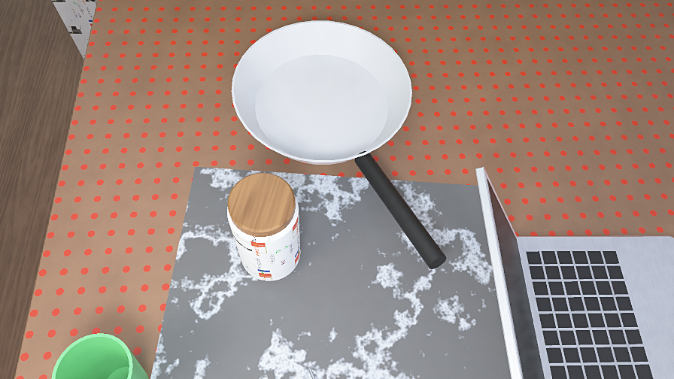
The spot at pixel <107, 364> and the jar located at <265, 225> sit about 22 cm from each other.
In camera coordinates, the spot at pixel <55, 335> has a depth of 58 cm.
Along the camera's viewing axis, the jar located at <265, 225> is 49 cm out.
